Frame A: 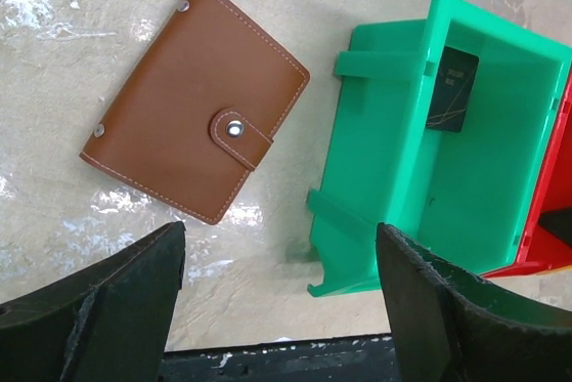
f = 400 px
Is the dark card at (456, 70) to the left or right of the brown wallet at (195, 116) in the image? Right
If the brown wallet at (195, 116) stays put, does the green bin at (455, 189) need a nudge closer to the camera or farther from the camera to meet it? Closer
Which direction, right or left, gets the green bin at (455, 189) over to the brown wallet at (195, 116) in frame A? Left
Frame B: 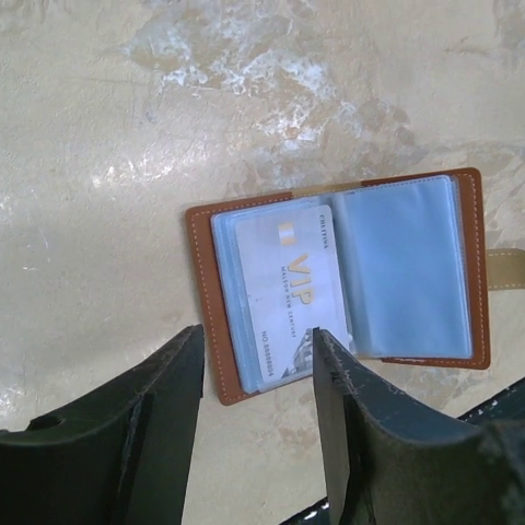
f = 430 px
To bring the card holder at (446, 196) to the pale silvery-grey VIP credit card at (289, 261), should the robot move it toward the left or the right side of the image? Left
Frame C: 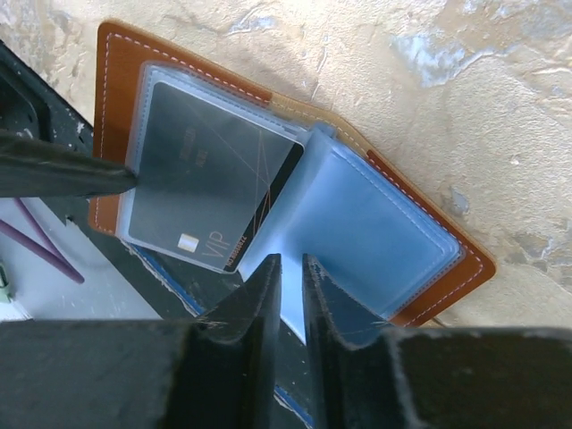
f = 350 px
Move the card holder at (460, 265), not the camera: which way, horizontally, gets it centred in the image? Left
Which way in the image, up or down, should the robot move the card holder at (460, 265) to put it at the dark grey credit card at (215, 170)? Up
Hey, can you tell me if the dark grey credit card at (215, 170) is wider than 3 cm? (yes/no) Yes
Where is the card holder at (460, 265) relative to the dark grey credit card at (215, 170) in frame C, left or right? Right
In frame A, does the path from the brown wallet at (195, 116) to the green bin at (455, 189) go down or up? Down
